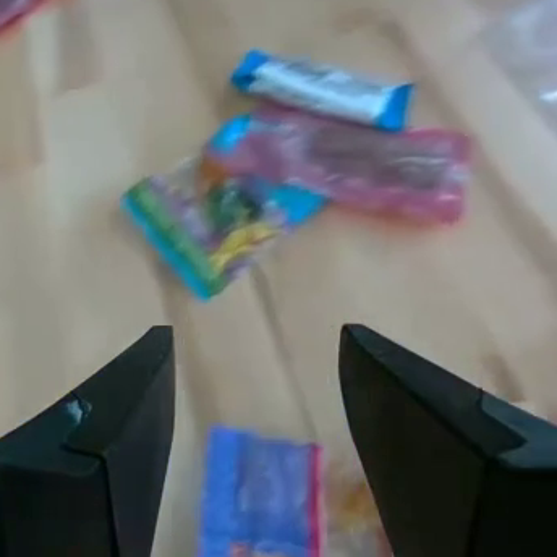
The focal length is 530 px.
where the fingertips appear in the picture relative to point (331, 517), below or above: above
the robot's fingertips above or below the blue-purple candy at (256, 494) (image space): above
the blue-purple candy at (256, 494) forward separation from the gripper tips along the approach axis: 2.3 inches
